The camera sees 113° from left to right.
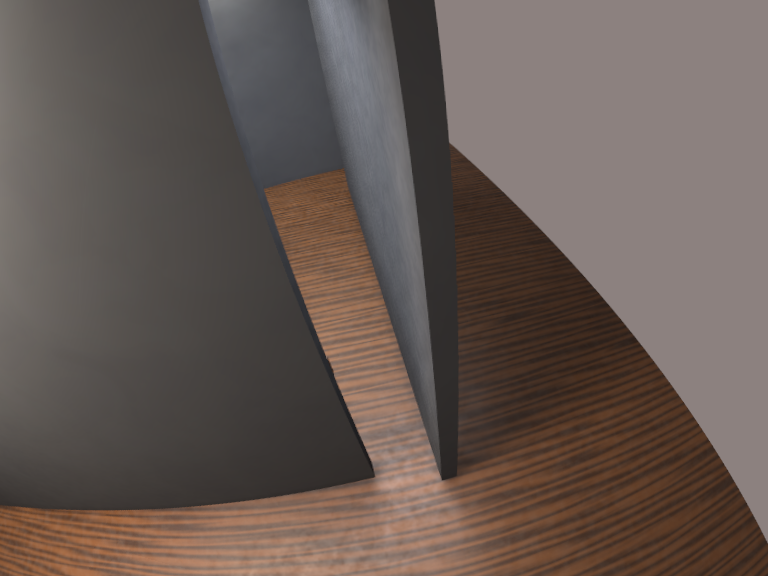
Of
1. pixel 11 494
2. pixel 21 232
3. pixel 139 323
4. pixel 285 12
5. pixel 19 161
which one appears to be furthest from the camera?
pixel 285 12

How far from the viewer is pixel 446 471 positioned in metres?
1.479

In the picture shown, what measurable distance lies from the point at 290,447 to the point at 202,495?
642mm

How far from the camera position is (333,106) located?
2.686m

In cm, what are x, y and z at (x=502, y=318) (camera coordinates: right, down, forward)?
(69.5, 17.9, 219.9)

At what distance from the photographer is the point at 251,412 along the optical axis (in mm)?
1119

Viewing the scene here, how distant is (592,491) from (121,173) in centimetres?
193.2

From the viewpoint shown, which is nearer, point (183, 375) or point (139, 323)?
point (139, 323)

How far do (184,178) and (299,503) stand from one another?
1477 mm

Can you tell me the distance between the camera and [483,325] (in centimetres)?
218.3

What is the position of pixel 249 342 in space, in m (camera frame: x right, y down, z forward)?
(-0.340, 0.138, 0.934)

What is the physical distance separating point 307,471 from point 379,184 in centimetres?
114.3

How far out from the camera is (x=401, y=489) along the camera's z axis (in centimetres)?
153.8

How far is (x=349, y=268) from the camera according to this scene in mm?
2777

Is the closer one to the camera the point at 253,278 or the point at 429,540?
the point at 253,278

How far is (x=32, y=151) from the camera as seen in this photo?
0.506 meters

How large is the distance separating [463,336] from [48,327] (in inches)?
76.31

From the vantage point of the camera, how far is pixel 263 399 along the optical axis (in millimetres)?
1089

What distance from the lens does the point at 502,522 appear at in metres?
1.346

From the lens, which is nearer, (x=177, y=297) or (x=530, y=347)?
(x=177, y=297)

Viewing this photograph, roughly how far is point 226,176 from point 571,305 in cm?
211.4

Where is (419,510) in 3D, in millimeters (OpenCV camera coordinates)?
(150, 940, 1451)

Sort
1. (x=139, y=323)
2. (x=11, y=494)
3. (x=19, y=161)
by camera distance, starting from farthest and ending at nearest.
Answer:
(x=11, y=494), (x=139, y=323), (x=19, y=161)
